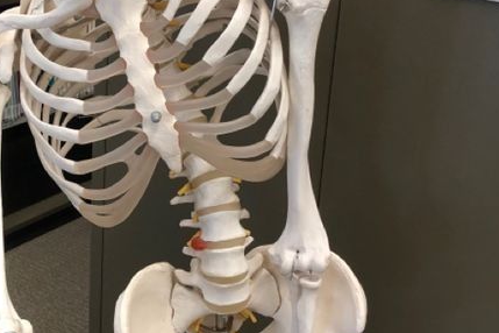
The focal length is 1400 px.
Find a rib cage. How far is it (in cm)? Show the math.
Position in the image: (189, 77)
Edges: (33, 133), (279, 37)
Apparent size = sqrt((279 - 33)^2 + (133 - 37)^2) = 264 px
Real size: about 25.9 cm
Distance = focal length * real size / apparent size = 1400 * 25.9 / 264 = 137.3 cm
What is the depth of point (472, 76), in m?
1.47
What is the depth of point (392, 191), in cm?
156.0
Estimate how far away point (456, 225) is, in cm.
152.2
